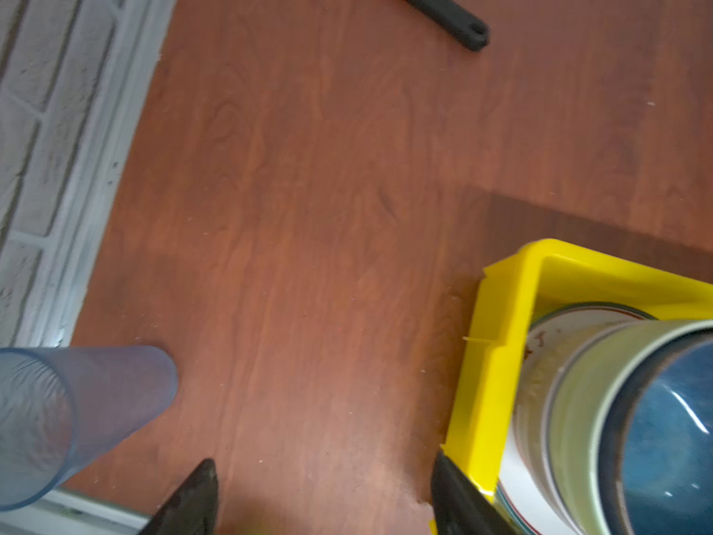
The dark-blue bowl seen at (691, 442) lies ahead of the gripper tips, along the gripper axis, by 8.9 centimetres.
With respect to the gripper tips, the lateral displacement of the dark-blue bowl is 25.9 centimetres to the right.
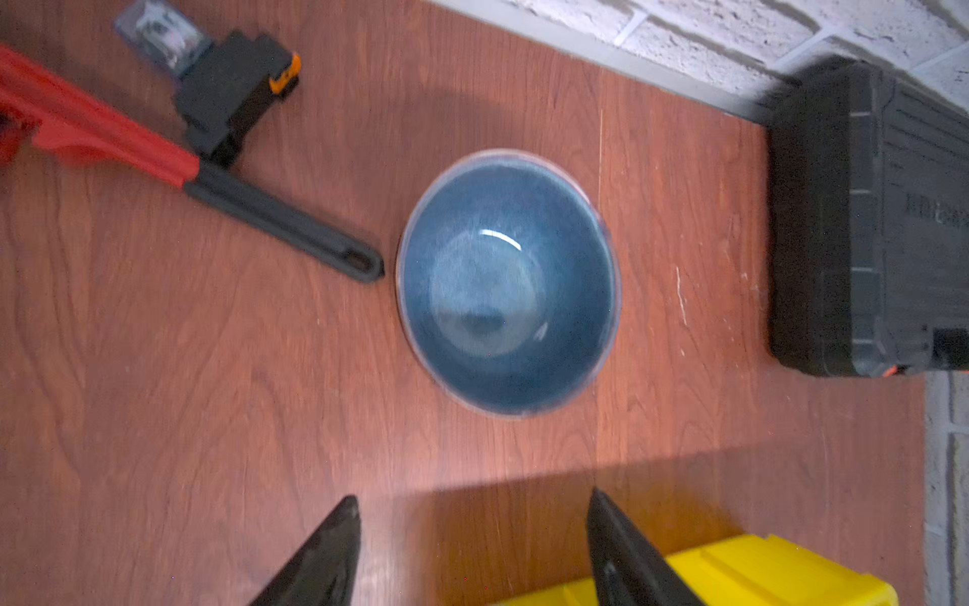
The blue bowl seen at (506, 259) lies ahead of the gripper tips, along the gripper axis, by 18.1 centimetres.
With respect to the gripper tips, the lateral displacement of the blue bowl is 2.5 centimetres to the right.
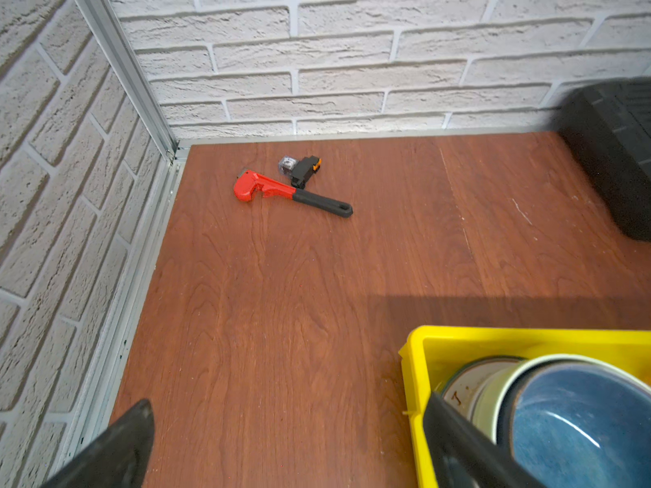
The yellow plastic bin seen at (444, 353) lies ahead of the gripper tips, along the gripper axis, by 16.1 centimetres.
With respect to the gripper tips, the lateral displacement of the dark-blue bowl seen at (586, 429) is 26.3 centimetres to the right.
